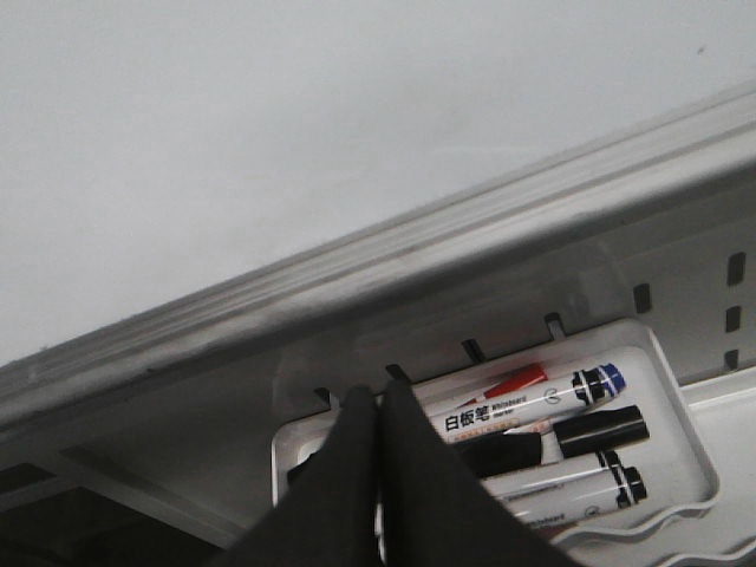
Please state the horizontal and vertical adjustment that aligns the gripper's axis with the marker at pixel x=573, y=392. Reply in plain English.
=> The in-plane displacement from the gripper axis to the marker at pixel x=573, y=392 amounts to 9.1 cm right and 7.9 cm down.
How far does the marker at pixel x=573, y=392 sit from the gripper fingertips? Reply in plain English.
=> Measured at the fingertips, my distance to the marker at pixel x=573, y=392 is 18.2 cm.
